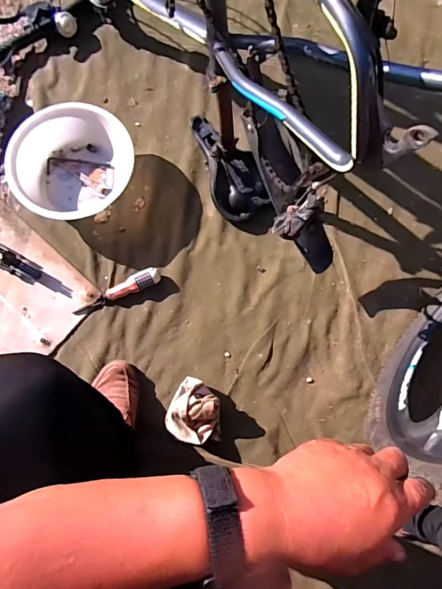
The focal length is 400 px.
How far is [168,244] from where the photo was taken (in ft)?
2.781

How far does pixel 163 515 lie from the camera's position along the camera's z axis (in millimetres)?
242

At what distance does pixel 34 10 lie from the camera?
0.897 meters

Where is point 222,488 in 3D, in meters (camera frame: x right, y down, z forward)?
(0.001, 0.128, 0.251)

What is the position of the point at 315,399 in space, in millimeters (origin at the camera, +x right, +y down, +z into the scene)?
(191, 215, 796)

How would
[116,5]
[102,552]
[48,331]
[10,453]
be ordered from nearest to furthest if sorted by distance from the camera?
[102,552] → [10,453] → [48,331] → [116,5]

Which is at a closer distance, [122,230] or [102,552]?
[102,552]

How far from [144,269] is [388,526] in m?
0.645

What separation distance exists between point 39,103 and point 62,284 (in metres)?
0.420

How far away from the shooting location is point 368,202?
0.892 metres

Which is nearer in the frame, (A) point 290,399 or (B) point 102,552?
(B) point 102,552

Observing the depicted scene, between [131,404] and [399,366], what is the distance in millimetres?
515

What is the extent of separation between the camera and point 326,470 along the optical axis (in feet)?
0.945

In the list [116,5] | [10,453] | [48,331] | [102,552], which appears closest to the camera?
[102,552]

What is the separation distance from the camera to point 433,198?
0.916 meters

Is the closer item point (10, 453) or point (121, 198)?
point (10, 453)

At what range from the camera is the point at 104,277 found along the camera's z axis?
2.705 feet

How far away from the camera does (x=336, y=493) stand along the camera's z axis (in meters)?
0.270

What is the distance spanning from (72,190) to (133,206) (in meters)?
0.137

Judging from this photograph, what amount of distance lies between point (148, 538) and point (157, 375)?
0.563 meters

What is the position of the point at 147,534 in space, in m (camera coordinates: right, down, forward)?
(-0.046, 0.151, 0.234)

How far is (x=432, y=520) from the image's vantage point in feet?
2.037

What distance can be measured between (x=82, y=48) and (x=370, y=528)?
1055mm
